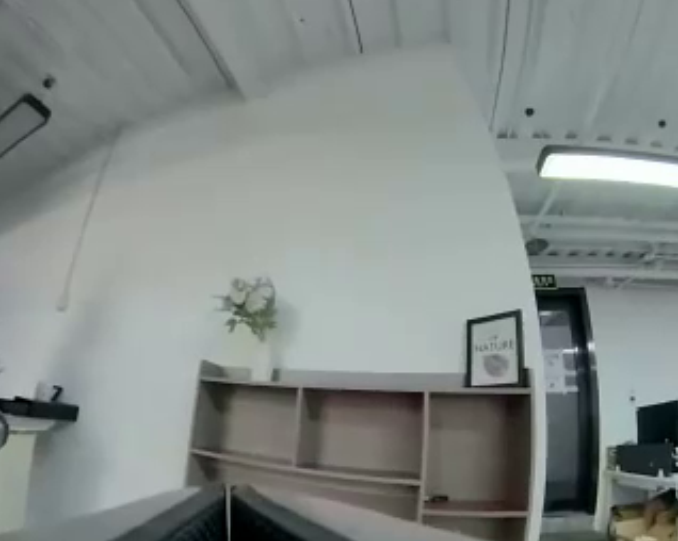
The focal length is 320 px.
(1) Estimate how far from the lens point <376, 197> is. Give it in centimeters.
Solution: 126.0
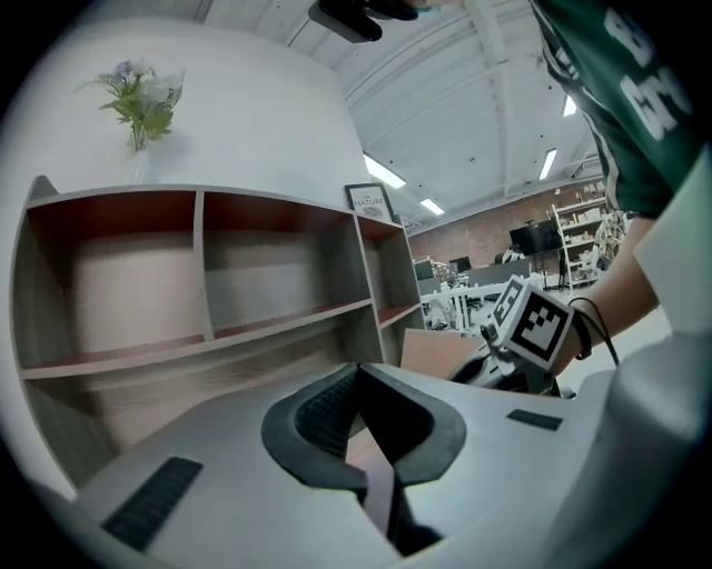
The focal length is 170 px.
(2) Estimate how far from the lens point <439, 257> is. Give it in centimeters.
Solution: 506.6
